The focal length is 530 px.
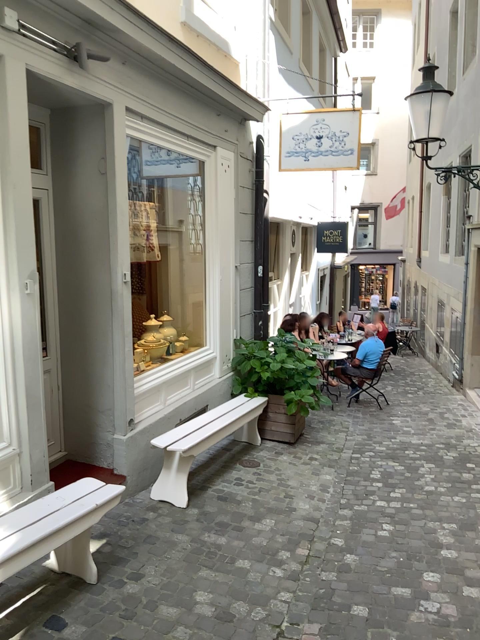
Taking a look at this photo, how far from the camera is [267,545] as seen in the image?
10.9ft

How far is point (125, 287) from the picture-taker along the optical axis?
3.74m

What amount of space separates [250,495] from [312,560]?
0.99 meters

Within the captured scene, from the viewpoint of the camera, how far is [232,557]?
3123mm

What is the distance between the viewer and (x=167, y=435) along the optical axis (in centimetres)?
389

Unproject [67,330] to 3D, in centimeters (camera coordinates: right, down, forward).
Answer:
(-126, 9, 389)

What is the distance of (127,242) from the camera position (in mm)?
4465

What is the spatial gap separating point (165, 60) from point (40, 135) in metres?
1.01

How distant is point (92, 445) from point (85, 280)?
1.21 m

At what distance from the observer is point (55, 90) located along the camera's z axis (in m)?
3.32

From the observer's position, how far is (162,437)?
12.6ft

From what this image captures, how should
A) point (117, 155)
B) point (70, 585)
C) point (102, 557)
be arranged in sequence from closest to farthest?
point (70, 585) → point (102, 557) → point (117, 155)

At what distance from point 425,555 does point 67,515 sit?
6.94ft

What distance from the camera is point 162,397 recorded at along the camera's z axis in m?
4.37

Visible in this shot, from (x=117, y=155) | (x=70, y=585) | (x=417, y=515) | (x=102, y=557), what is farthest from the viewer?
(x=417, y=515)

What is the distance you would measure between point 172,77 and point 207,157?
2.91ft

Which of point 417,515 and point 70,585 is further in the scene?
point 417,515

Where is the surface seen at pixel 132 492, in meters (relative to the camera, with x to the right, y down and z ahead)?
(-0.78, 1.25, 3.84)

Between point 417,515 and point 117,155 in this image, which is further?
point 417,515

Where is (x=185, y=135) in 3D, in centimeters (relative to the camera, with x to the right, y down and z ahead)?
(-47, -154, 448)

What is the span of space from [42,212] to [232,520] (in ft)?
8.24

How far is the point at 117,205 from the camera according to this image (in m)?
3.60
